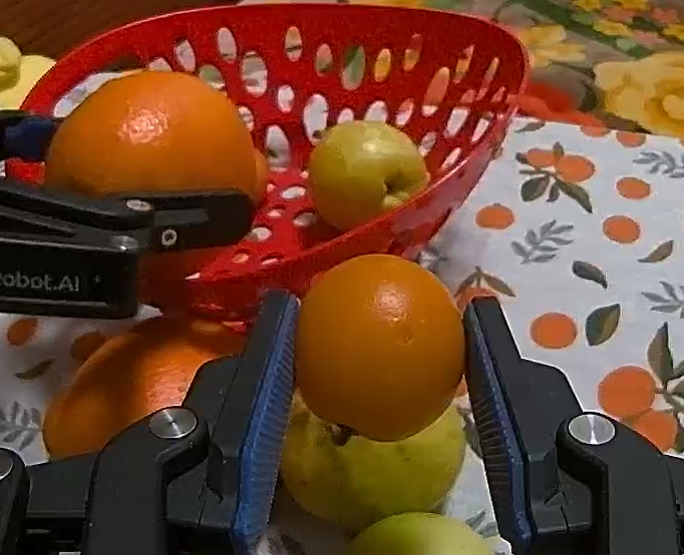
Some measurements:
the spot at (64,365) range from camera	29.0 cm
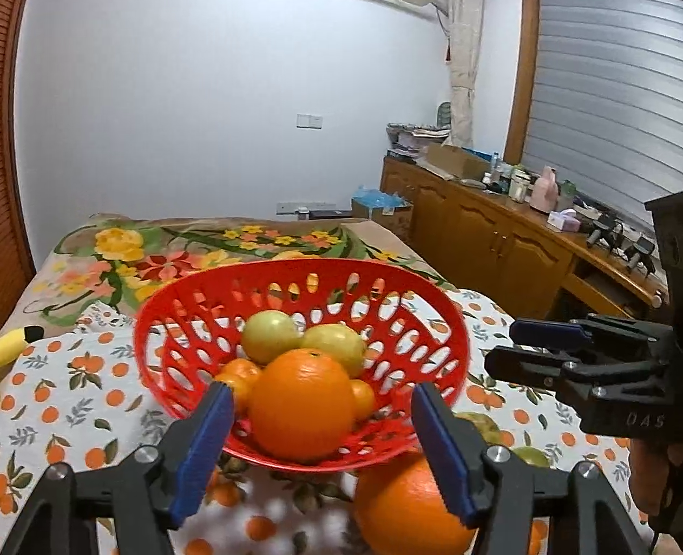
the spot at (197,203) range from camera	197.3 cm
